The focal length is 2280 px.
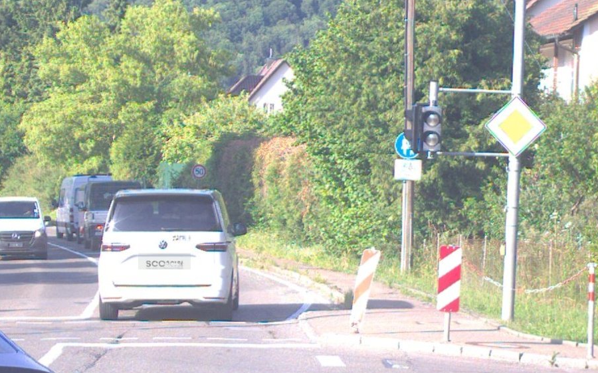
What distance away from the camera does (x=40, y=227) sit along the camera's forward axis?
223 feet

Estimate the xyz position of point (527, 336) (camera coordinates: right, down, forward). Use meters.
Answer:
(2.78, 1.81, 27.69)

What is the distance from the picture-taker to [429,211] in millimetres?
50896

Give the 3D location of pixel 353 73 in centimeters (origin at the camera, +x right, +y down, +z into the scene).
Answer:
(130, -268, 5430)

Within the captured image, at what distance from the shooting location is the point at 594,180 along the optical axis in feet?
153

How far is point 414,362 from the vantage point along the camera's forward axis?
79.9 feet

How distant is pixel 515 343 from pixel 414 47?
27370 mm

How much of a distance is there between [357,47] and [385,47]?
0.85m

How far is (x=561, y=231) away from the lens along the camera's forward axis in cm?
4364

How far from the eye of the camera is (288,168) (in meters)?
72.6

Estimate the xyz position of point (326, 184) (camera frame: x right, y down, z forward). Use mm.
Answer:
(813, -61, 67886)

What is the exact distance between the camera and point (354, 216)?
5895 centimetres

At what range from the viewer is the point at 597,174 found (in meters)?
47.1

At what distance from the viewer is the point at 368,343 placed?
88.8 feet

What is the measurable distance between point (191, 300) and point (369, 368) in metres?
9.54

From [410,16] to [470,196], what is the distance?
4.38m
